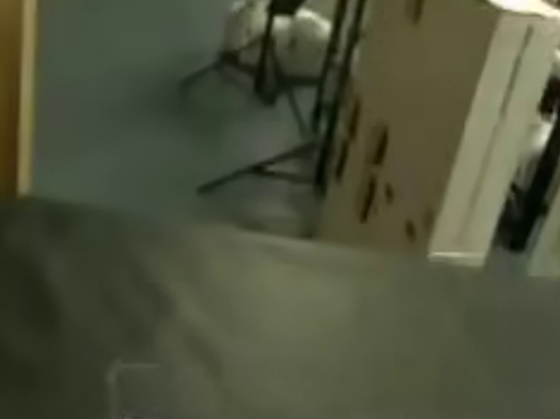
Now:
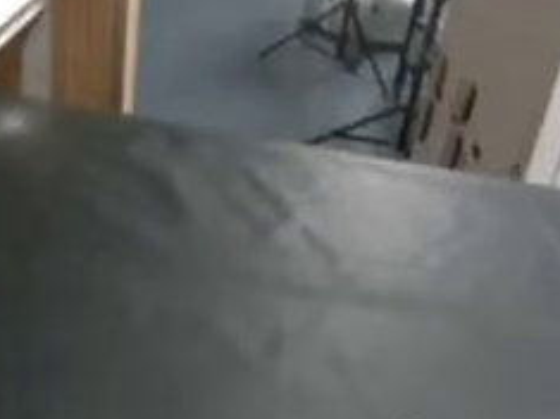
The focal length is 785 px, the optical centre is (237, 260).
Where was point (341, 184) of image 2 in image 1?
[234, 269]
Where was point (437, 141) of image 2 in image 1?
[351, 182]
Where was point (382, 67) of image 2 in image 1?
[299, 101]
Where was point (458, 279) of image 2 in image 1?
[355, 380]
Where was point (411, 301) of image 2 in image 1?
[303, 410]
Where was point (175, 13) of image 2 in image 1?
[91, 44]
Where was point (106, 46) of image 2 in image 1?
[1, 94]
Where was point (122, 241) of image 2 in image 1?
out of view
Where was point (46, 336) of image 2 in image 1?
out of view
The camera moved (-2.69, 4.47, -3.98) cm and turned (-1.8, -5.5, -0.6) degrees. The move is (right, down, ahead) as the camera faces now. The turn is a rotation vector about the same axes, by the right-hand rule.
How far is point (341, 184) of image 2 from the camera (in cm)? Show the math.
Match in image 1: (234, 269)
Lens distortion: small
Corrected for the turn = (234, 269) rotated by (1.8, 5.5, 0.6) degrees = (310, 245)
Parallax in y = 245 - 184 = 61 px
Pixels from centre = 245 - 260 = -15 px
Depth = (focal length * move down - pixels from centre * move ahead) / parallax = (785 * 4.47 - (-15) * (-3.98)) / 61 = (3508.95 - 59.7) / 61 = 3449.25 / 61 = 56.5 cm
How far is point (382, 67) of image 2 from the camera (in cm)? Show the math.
Match in image 1: (299, 101)
Lens distortion: small
Corrected for the turn = (299, 101) rotated by (1.8, 5.5, 0.6) degrees = (378, 74)
Parallax in y = 74 - 67 = 7 px, too small to triangulate
Depth by eye ~ 351.4 cm
